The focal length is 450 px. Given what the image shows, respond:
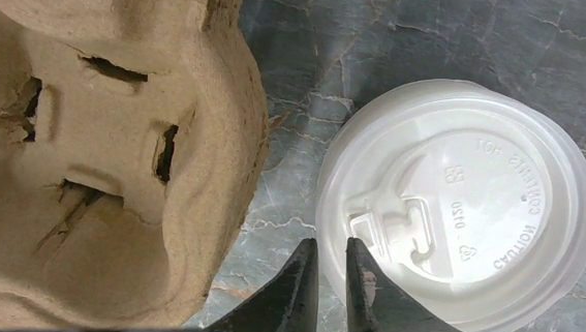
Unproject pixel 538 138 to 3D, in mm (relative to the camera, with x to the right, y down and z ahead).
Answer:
(75, -9, 130)

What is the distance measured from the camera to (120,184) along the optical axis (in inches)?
6.51

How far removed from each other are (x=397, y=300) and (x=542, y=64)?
5.21 inches

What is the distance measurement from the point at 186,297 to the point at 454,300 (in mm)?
92

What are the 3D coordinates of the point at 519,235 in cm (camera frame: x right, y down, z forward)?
(7.6, 2.3, 14.1)

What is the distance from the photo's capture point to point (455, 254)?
146 millimetres

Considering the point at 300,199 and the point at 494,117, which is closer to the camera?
the point at 494,117

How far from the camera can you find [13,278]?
0.135 meters

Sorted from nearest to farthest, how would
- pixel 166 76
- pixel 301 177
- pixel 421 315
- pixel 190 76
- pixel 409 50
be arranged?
1. pixel 421 315
2. pixel 190 76
3. pixel 166 76
4. pixel 409 50
5. pixel 301 177

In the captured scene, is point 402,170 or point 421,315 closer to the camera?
point 421,315

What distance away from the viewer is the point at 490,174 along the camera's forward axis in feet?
0.447

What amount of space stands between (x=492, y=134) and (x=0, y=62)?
0.497 ft

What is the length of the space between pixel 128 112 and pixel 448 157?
0.349 ft

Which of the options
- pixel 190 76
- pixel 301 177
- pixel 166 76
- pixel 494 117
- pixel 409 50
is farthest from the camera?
pixel 301 177

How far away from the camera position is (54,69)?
6.10 inches

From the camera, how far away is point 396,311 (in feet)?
0.274

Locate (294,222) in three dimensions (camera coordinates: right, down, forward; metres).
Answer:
(0.001, 0.026, 0.205)

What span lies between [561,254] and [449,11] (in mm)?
98

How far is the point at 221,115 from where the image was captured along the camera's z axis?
11.1 cm

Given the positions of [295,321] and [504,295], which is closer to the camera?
[295,321]

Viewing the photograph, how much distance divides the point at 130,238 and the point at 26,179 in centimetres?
4.3

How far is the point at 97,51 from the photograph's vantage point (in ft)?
0.416

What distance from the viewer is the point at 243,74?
0.414 feet
